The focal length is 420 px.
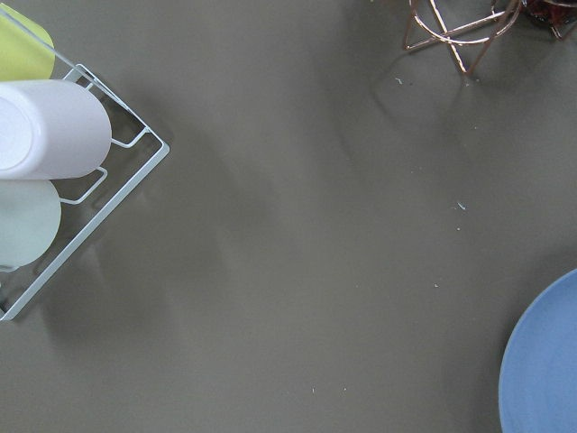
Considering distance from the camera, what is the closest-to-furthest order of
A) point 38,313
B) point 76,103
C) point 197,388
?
point 76,103, point 197,388, point 38,313

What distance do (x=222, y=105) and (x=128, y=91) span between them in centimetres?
9.9

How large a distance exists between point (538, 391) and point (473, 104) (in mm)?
246

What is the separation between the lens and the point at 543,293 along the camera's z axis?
324 millimetres

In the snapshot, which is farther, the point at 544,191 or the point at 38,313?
the point at 38,313

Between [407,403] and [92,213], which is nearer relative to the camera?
[407,403]

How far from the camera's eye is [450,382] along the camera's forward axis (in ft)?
1.134

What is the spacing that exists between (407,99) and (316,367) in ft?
0.828

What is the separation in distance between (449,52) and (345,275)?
225mm

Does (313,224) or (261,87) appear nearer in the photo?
(313,224)

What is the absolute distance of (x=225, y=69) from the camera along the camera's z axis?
0.410 metres

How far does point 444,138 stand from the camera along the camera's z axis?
374 mm

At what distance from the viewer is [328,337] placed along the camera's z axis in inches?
14.29

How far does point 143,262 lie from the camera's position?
39.4 cm

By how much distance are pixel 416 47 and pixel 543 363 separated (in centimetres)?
29.3

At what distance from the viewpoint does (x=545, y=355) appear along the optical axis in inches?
13.18

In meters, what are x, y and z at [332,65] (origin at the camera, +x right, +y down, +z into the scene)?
(0.041, -0.146, 0.398)

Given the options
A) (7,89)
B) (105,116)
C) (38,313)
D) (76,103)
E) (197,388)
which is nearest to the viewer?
(7,89)

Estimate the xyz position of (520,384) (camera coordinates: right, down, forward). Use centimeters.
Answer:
(18.4, 13.2, 33.3)

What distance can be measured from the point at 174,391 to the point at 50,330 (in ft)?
0.441

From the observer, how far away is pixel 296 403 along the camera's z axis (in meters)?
0.359

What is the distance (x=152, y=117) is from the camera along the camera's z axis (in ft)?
1.355

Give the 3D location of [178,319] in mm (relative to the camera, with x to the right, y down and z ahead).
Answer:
(-101, 92, 382)
